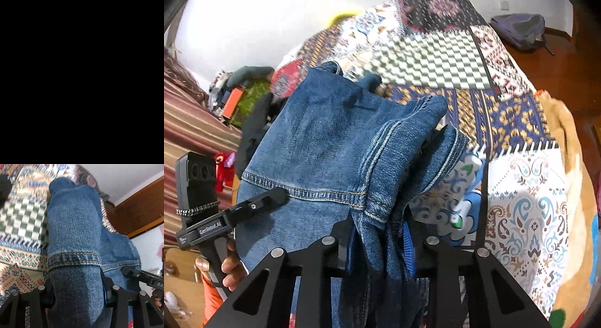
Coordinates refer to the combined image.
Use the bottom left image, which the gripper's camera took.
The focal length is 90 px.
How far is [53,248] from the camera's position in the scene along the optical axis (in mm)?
94

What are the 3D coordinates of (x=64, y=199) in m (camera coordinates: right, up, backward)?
(-0.027, 0.071, -0.127)

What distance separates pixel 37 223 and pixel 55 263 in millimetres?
124

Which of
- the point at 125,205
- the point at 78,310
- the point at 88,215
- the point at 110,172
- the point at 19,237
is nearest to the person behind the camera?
the point at 78,310

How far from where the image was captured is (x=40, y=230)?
0.17m

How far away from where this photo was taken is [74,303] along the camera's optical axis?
2.67 inches

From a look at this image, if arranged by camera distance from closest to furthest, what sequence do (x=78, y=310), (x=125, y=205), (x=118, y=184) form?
(x=78, y=310) → (x=118, y=184) → (x=125, y=205)

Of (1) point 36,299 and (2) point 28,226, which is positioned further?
(2) point 28,226

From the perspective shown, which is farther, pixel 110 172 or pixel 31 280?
pixel 110 172

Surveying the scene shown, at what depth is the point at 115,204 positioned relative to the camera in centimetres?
192.8

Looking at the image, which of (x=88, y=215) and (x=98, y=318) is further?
(x=88, y=215)

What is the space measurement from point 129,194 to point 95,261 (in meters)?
2.17

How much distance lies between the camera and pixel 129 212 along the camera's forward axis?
1666 millimetres

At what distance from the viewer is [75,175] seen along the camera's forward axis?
15.03 inches

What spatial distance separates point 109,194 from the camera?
5.359 ft

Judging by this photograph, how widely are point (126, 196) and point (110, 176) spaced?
732mm

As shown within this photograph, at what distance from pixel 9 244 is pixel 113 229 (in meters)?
0.41

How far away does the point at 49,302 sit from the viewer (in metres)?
0.07

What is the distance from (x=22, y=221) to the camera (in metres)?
0.15

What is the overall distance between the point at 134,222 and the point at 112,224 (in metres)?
0.48

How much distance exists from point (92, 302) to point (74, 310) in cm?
1.8

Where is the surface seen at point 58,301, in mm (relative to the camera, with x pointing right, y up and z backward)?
(-21, -51, -72)

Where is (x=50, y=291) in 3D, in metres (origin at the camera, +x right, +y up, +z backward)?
(-0.032, -0.046, -0.081)
